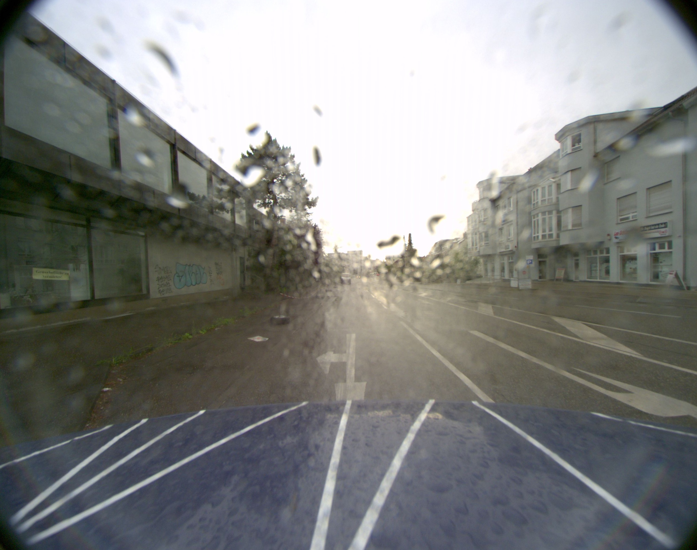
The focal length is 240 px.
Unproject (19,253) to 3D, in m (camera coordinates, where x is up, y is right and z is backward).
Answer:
(0.61, -8.55, -6.34)

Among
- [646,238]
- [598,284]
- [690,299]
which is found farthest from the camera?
[598,284]

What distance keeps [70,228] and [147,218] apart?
192 cm

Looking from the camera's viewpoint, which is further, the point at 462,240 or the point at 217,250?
the point at 462,240

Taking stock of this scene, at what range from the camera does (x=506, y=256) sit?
2653 cm

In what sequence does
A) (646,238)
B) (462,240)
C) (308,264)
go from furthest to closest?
(462,240) → (308,264) → (646,238)

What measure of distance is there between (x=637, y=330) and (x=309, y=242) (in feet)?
94.0

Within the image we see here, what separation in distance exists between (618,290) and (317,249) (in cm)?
2612

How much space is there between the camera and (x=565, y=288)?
1772 centimetres

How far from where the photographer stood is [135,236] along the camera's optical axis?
1141 centimetres

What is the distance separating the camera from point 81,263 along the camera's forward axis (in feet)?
25.3

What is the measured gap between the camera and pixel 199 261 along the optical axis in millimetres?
13450

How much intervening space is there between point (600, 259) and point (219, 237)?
29.2 meters

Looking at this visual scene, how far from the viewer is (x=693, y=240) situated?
1242cm

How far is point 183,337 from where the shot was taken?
6.48 metres

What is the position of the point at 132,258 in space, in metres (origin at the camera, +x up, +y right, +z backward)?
(0.90, -9.97, -11.24)

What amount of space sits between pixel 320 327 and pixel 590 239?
21251 millimetres

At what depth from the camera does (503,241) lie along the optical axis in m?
28.7

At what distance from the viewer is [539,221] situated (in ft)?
73.7

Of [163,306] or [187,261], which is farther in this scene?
[187,261]

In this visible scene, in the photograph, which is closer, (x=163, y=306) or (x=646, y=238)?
(x=163, y=306)

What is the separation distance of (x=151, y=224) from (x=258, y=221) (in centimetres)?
1298

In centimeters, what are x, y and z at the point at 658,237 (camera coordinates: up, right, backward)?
(226, 1739, -1381)
